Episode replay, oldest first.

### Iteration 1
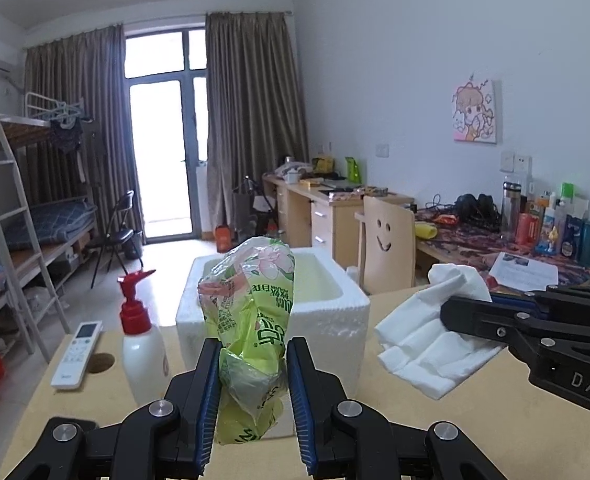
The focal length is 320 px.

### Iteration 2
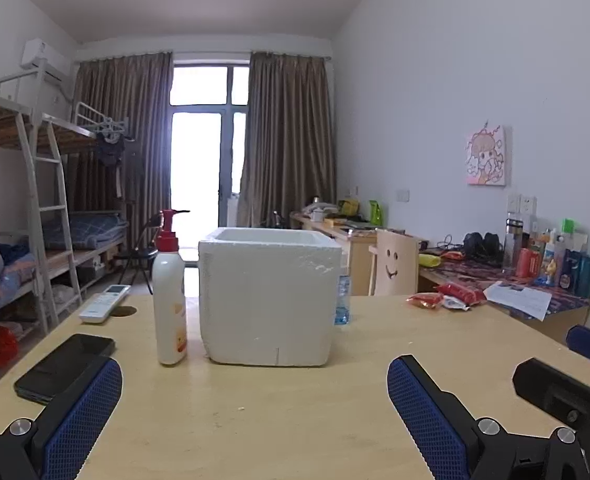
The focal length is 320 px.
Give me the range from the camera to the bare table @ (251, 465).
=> 0.22 meters or so.
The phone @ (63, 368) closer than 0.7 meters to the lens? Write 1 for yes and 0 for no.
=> 1
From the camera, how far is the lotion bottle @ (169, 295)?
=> Roughly 0.36 meters.
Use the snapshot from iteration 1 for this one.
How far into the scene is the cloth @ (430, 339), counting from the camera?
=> 0.15 meters from the camera.
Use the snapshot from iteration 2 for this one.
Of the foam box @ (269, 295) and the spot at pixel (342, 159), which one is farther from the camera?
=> I think the spot at pixel (342, 159).
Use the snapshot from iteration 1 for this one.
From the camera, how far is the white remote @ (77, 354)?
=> Somewhere near 0.39 meters.
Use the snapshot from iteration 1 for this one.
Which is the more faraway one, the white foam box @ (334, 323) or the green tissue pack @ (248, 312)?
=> the white foam box
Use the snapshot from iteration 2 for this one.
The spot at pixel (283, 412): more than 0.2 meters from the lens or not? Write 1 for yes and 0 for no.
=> 1
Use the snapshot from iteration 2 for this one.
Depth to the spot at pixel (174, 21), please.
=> Depth: 3.08 meters.
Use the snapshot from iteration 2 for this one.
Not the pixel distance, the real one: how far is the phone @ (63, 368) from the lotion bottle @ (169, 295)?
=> It comes to 0.17 meters.
